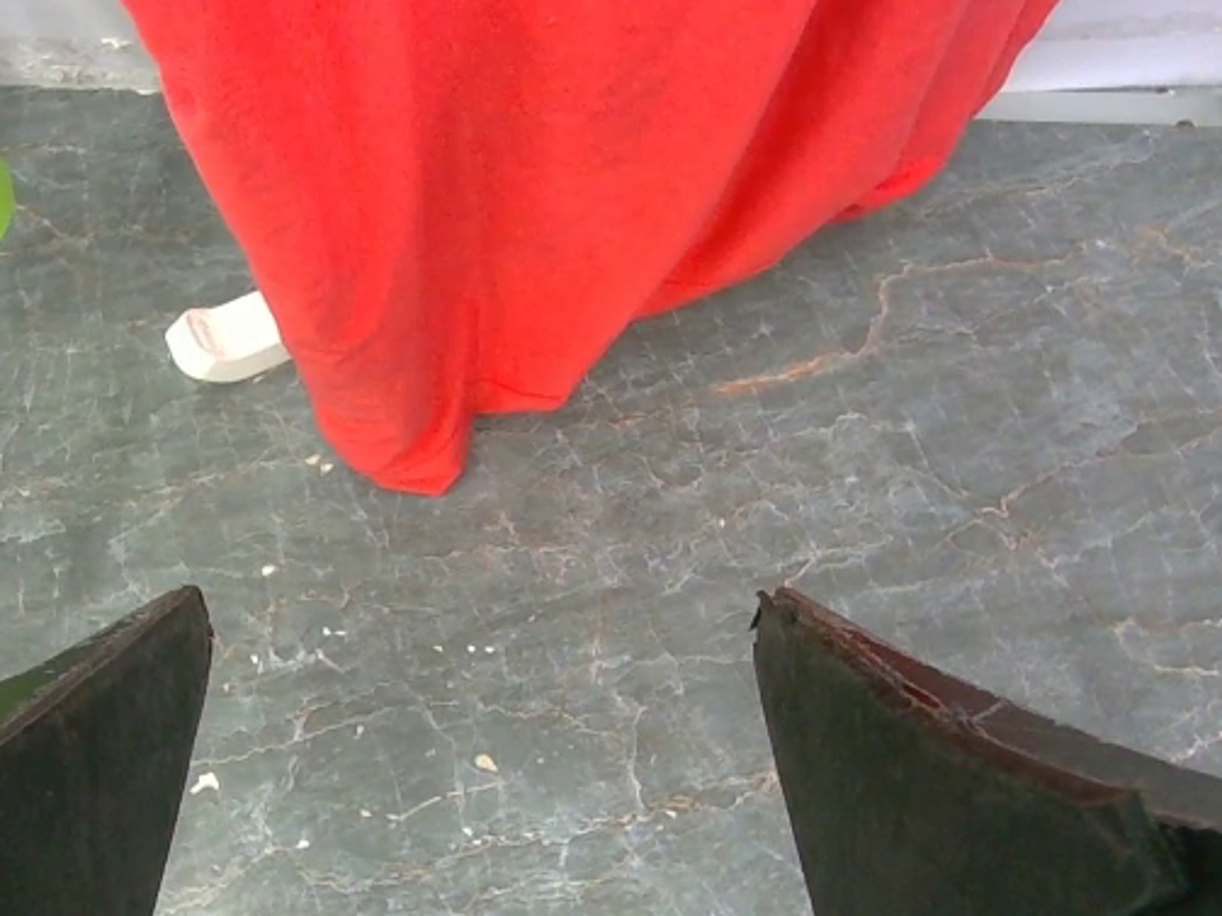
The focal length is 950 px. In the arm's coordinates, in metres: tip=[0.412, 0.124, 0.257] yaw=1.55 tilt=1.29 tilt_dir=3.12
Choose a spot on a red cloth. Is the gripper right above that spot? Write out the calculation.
Red cloth: at (482, 146)
Going straight down, the gripper lands at: (489, 799)
Error right in the image ≈ -0.001 m
Error up in the image ≈ 0.170 m
Image right, in the arm's axes = (cos(yaw), sin(yaw)) = (cos(1.55), sin(1.55)) = (0.021, 1.000)
Image up, in the arm's axes = (-sin(yaw), cos(yaw)) = (-1.000, 0.021)
Move = error right · image right + error up · image up = -0.001 · (0.021, 1.000) + 0.170 · (-1.000, 0.021) = (-0.170, 0.003) m
Goal = tip + move = (0.412, 0.124) + (-0.170, 0.003) = (0.242, 0.127) m
Length of the move = √((-0.170)² + 0.003²) = 0.170 m
Lined up (within 0.02 m)? 0.170 ≥ 0.02, so no
